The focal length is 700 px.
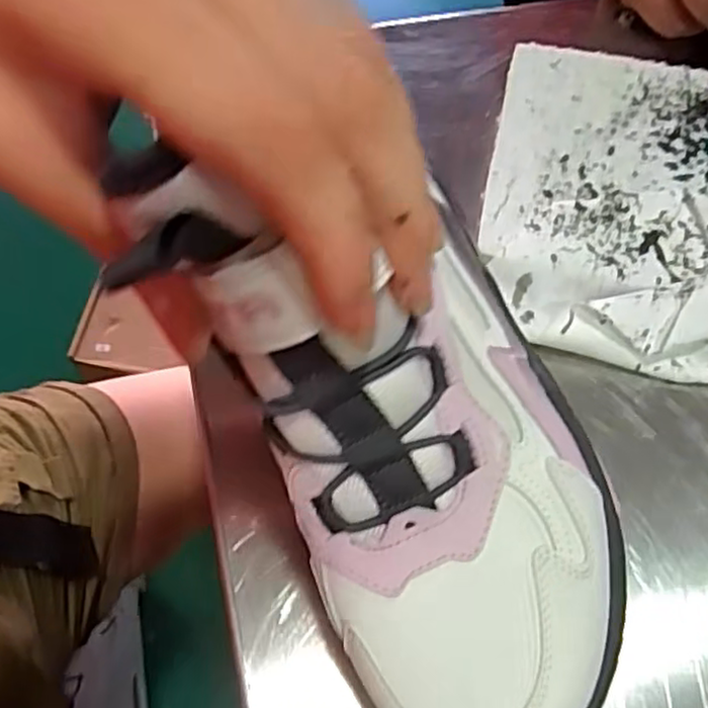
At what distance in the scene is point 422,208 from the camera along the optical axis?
0.169 m

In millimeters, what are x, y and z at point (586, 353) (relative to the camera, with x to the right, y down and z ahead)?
(102, 3, 310)

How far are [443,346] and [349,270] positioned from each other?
57 millimetres

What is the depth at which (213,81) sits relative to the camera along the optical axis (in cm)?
14.3

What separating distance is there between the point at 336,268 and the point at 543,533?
102 millimetres

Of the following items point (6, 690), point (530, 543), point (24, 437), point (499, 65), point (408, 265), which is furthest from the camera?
point (24, 437)

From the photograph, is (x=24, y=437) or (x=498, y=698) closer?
(x=498, y=698)

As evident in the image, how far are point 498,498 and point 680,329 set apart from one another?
15.0cm

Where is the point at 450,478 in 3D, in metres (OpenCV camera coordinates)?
(0.028, 0.037, 0.196)

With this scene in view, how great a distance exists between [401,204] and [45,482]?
386mm

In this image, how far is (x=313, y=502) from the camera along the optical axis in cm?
20.3

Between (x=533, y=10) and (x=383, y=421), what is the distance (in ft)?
1.043

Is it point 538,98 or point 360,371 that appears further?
point 538,98

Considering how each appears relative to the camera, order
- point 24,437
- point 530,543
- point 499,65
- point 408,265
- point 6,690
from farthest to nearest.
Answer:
point 24,437 > point 499,65 > point 6,690 > point 530,543 > point 408,265

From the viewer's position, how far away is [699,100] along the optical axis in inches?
14.57

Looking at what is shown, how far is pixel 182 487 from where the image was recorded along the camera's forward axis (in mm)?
562

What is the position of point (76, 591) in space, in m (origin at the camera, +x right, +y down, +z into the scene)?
(-0.192, 0.166, 0.463)

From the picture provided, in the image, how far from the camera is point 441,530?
19.4cm

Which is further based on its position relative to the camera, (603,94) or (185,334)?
(603,94)

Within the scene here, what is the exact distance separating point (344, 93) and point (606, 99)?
257 mm

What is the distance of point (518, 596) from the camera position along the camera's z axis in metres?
0.190

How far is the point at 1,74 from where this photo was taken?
15.8 centimetres

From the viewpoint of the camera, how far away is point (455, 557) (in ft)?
0.633
